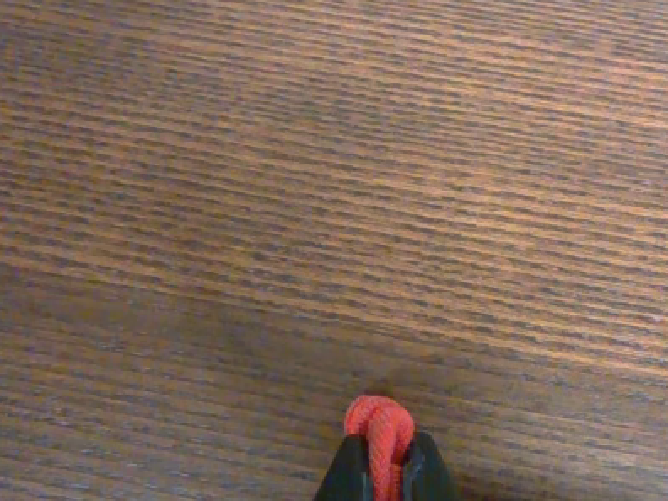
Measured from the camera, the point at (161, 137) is 12.5 centimetres away.
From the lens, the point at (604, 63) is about 11.4 centimetres away.
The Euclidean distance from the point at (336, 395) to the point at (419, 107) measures 6.3 centimetres.
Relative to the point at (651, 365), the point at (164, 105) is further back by 2.9 centimetres.
